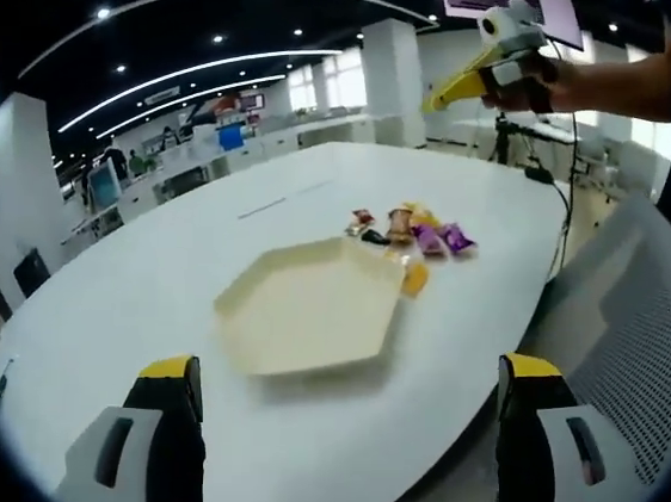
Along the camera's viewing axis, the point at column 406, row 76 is 359.9cm out.
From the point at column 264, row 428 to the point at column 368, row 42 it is 537.6cm.
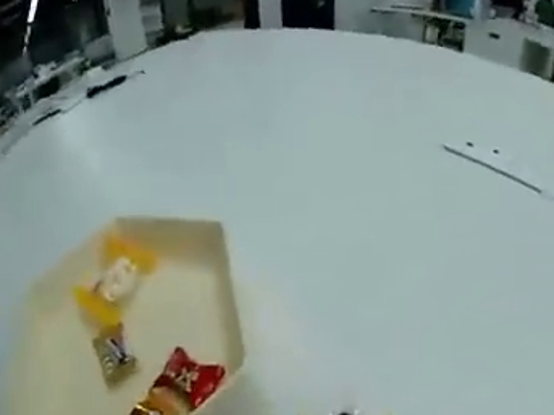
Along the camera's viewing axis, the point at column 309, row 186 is 32.3cm out.
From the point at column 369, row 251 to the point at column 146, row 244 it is 18.0cm.
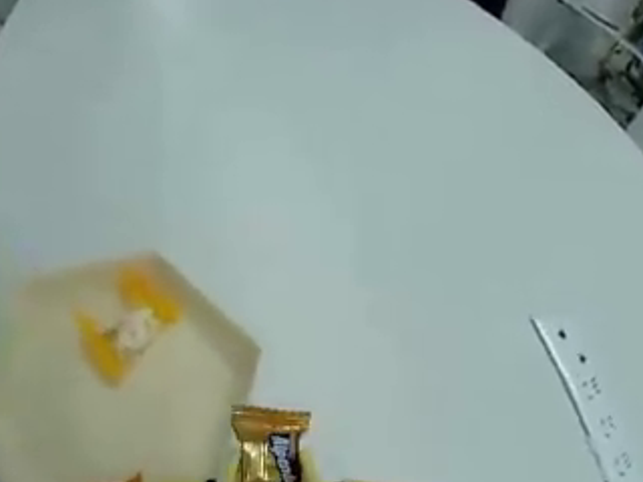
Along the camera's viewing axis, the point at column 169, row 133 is 44.6cm out.
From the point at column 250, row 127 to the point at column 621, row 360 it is 49.1cm.
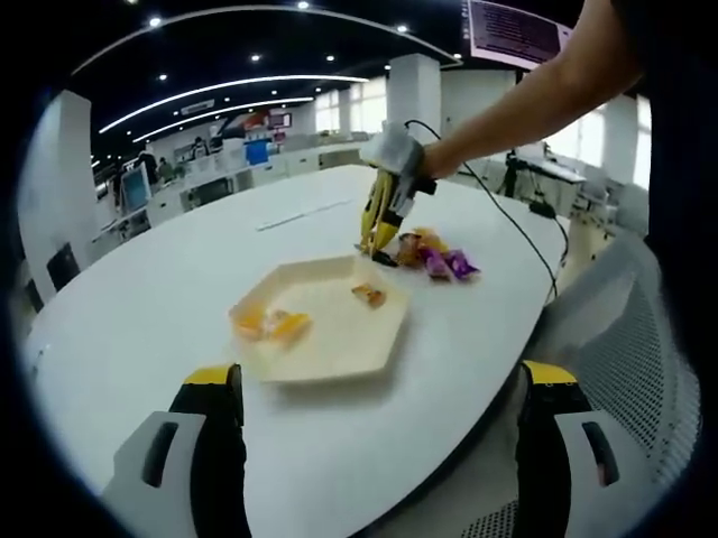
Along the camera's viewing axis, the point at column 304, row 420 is 17.3cm out.
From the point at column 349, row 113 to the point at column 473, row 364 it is 676.9cm.
